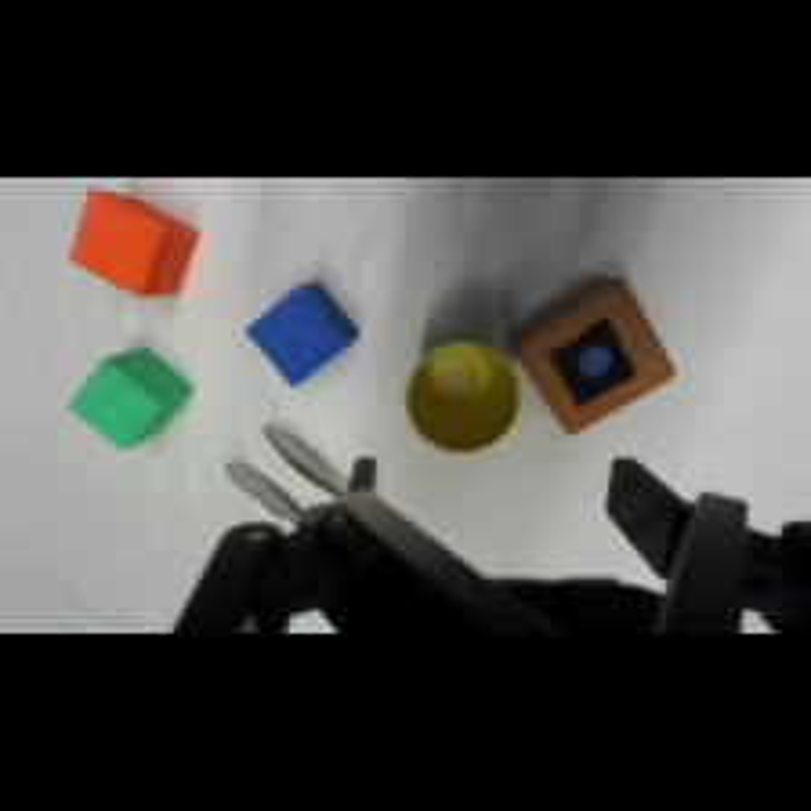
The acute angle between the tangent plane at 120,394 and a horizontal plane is 1°.
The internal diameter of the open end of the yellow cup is 0.069 meters.
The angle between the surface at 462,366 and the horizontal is 4°.
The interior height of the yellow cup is 0.073 meters.
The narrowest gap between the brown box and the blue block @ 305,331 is 0.116 meters.
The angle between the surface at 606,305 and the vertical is 86°.
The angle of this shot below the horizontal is 74°.
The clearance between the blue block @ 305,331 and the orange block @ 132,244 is 0.075 meters.
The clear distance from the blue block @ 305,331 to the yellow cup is 0.050 meters.
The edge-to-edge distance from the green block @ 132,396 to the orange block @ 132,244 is 0.053 meters.
